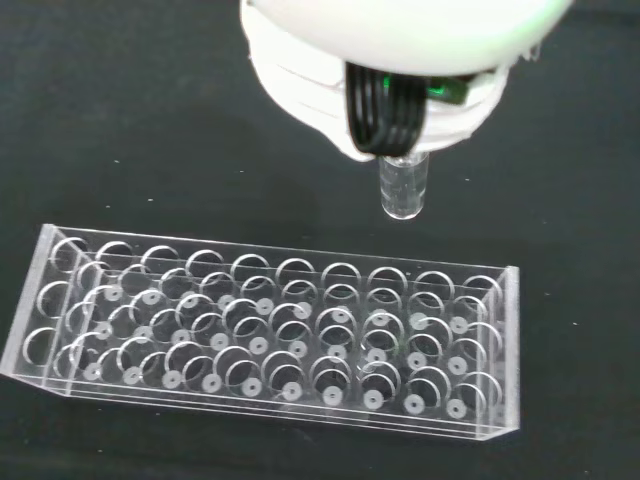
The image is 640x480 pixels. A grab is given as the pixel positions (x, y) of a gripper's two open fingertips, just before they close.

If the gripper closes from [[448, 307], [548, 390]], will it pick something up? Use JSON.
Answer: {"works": true}

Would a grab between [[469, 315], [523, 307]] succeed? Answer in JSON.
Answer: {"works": true}

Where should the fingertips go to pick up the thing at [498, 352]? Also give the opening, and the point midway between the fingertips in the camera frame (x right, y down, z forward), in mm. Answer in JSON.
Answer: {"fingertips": [[468, 333], [527, 326]], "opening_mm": 32, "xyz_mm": [94, 48, 328]}

